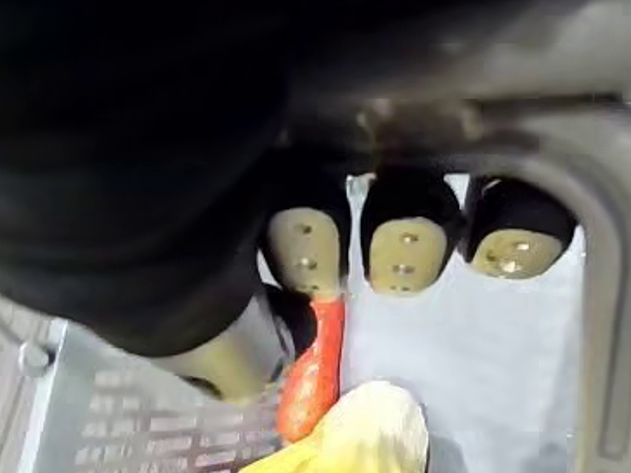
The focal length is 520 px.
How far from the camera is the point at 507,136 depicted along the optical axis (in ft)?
0.22

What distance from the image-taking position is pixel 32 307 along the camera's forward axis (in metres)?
0.07

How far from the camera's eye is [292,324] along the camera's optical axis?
97 mm

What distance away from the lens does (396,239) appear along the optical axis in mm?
88

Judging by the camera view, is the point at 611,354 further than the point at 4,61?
Yes

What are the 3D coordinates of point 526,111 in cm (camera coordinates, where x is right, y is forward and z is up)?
(2.5, 6.5, 1.4)

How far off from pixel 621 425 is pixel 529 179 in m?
0.04

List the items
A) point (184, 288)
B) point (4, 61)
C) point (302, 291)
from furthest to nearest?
1. point (302, 291)
2. point (184, 288)
3. point (4, 61)

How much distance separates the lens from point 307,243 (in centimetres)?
8.7

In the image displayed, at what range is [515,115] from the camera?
2.58 inches

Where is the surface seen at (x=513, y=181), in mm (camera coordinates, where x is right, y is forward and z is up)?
(29, 81, 8)

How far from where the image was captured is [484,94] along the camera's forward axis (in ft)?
0.21

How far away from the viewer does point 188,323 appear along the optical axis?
2.86 inches

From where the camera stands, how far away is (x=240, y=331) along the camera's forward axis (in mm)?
82

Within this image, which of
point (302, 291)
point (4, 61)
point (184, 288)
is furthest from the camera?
point (302, 291)

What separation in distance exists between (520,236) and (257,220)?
0.04 metres

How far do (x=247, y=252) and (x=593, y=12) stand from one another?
0.159 ft

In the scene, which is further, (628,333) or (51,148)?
(628,333)

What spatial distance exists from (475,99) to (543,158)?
1.2 centimetres

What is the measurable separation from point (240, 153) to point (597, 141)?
41 mm

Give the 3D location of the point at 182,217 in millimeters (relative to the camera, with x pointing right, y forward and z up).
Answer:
(-15, 61, 2)

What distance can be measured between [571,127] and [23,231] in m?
0.06

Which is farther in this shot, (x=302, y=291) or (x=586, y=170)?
(x=302, y=291)
